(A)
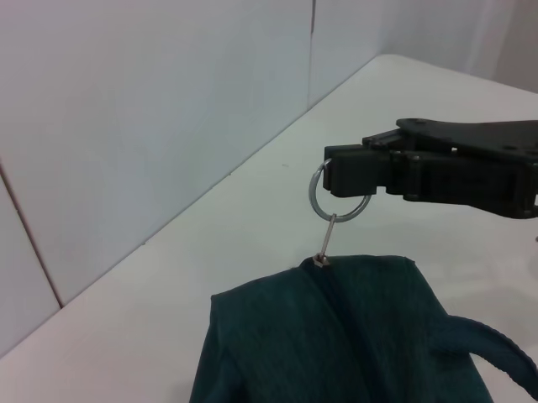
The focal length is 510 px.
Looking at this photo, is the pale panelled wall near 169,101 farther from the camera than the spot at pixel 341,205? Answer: No
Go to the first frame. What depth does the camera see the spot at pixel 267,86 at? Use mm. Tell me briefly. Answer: 545 mm or so.
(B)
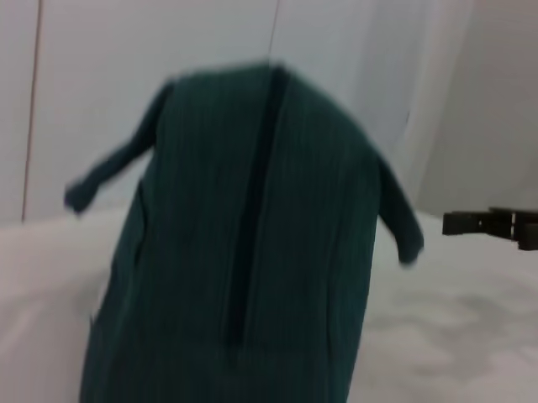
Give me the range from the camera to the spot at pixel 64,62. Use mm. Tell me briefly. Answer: The camera is 480 mm from the spot at pixel 64,62.
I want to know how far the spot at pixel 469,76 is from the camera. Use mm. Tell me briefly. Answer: Close to 1426 mm.
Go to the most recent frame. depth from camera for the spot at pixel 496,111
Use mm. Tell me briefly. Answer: 1406 mm.
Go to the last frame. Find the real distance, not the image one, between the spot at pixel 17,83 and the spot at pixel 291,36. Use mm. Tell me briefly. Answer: That's roughly 426 mm.
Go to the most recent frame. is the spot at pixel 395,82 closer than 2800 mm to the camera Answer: Yes
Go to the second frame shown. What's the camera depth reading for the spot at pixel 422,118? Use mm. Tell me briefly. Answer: The spot at pixel 422,118 sits about 1349 mm away.
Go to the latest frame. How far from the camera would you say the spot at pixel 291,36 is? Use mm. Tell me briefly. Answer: The spot at pixel 291,36 sits about 760 mm away.
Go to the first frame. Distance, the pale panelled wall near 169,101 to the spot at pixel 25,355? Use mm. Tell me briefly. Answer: 233 mm
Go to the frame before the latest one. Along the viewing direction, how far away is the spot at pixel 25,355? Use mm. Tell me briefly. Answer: The camera is 404 mm from the spot at pixel 25,355.
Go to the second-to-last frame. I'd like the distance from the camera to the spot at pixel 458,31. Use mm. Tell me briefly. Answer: Around 998 mm.
